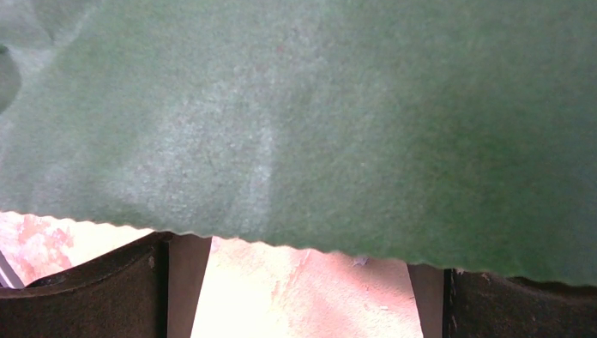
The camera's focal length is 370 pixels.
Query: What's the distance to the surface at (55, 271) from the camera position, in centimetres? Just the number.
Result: 28.7
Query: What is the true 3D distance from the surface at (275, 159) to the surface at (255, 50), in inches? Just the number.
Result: 1.4
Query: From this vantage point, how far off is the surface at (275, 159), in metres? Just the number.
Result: 0.104
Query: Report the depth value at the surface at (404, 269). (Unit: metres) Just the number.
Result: 0.150
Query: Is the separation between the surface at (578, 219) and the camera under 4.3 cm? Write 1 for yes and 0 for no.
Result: 0
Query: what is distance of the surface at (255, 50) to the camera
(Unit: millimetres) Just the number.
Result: 113
